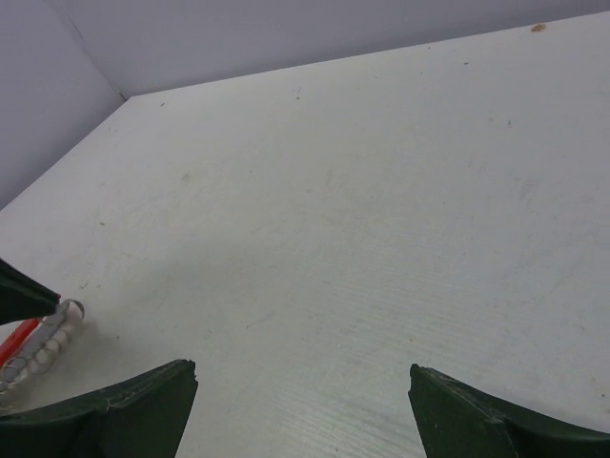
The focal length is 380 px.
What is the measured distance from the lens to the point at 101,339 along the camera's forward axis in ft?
1.114

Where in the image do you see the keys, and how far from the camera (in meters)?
[47,347], 0.335 meters

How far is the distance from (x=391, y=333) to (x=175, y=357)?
16.5 centimetres

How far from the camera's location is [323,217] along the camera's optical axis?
12.53 inches

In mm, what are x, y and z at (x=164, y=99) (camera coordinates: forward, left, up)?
(816, 303, 279)

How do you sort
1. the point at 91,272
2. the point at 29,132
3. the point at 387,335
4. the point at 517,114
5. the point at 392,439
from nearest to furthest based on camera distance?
1. the point at 392,439
2. the point at 387,335
3. the point at 517,114
4. the point at 91,272
5. the point at 29,132

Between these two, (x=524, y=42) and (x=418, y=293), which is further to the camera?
(x=524, y=42)

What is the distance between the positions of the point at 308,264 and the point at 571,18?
352 mm

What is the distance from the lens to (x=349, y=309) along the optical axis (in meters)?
0.244

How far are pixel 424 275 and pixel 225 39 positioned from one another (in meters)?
0.555

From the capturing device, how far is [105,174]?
645 mm

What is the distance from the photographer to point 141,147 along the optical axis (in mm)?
661

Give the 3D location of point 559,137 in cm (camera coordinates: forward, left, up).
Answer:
(26.3, -18.2, 6.4)

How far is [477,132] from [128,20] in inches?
26.68

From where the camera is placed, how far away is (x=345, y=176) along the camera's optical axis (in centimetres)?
34.3

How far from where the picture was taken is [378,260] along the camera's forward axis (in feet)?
0.854

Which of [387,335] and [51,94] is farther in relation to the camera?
[51,94]

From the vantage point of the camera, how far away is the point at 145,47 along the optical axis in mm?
721
